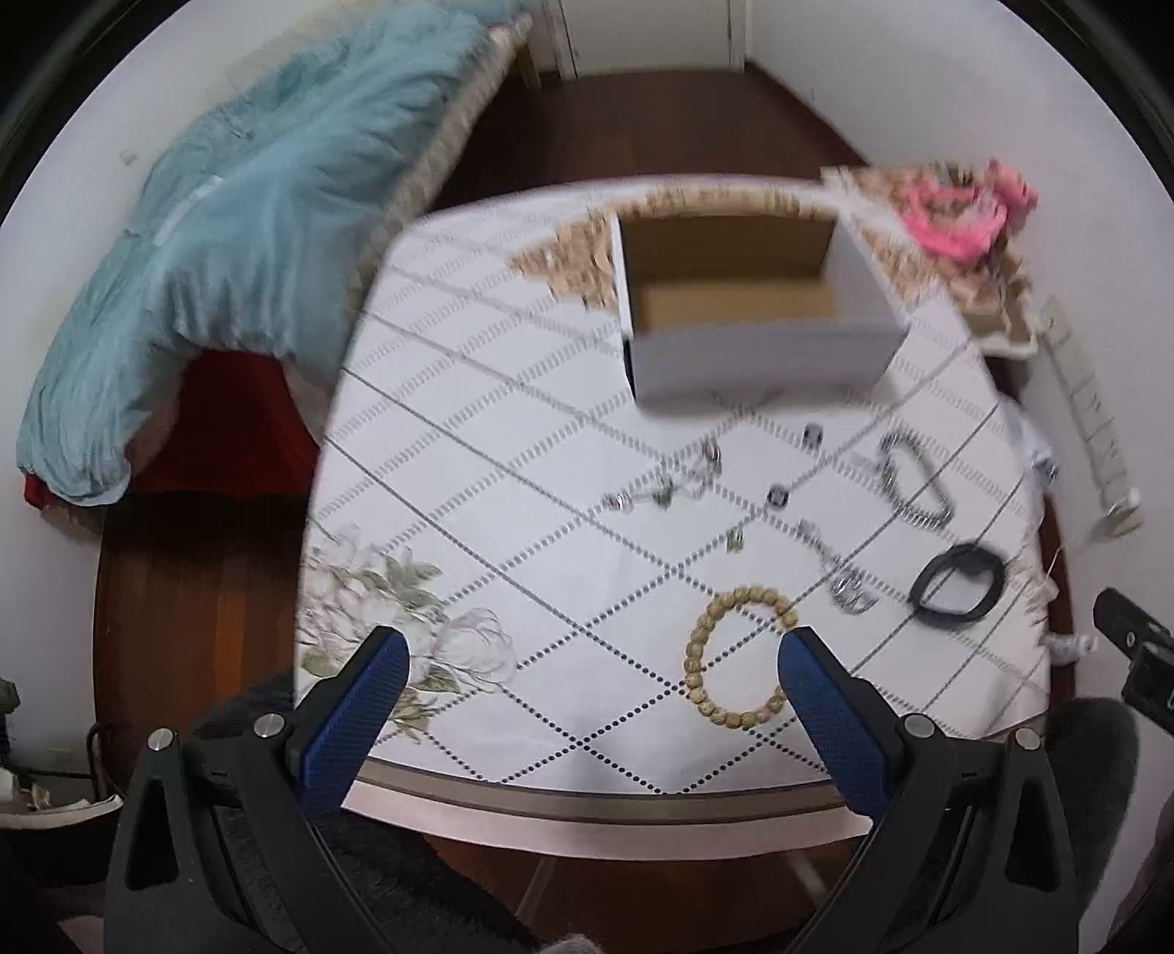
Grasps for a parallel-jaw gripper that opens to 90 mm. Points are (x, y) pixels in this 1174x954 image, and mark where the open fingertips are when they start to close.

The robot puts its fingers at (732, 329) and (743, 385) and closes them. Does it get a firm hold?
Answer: Yes

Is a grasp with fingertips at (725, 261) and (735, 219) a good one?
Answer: Yes

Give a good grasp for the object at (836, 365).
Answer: [[594, 335], [657, 309]]

